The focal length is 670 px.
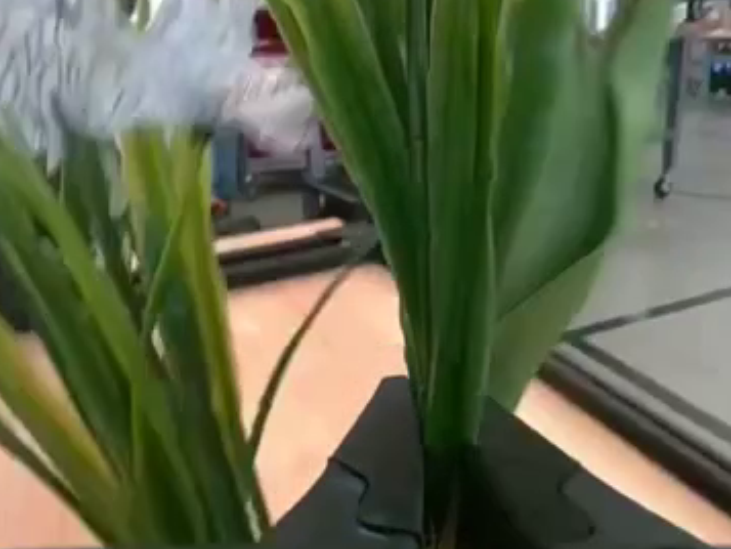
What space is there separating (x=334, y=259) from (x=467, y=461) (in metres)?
0.672

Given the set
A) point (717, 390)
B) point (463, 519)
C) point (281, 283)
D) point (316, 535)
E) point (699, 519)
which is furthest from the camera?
point (717, 390)

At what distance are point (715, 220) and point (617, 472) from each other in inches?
143.23

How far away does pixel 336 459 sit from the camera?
0.075m

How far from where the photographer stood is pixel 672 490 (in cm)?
37.0

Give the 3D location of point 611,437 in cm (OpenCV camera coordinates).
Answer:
(15.9, 10.5, 42.2)

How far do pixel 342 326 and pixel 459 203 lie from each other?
0.530 m

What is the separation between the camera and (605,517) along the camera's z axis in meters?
0.063

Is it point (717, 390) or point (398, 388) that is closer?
point (398, 388)

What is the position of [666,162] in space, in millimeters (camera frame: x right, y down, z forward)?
(1846, -682, 4033)

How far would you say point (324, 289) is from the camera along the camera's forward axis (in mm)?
694

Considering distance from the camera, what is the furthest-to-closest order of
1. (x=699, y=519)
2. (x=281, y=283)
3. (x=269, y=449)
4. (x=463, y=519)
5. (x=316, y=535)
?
(x=281, y=283)
(x=269, y=449)
(x=699, y=519)
(x=463, y=519)
(x=316, y=535)

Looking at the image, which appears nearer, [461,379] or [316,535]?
[316,535]

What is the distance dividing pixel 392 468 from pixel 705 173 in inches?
183.90

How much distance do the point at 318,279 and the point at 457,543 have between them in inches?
25.02

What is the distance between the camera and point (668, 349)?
2.308m

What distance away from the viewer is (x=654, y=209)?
3.788m

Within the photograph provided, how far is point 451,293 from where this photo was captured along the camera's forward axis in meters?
0.086

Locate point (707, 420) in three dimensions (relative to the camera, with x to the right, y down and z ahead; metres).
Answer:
(0.998, 0.428, 1.895)

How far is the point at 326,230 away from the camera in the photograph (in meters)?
0.821

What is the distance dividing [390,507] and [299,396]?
1.446ft

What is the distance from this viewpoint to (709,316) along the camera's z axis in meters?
2.521

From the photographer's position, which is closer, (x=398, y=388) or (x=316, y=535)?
(x=316, y=535)
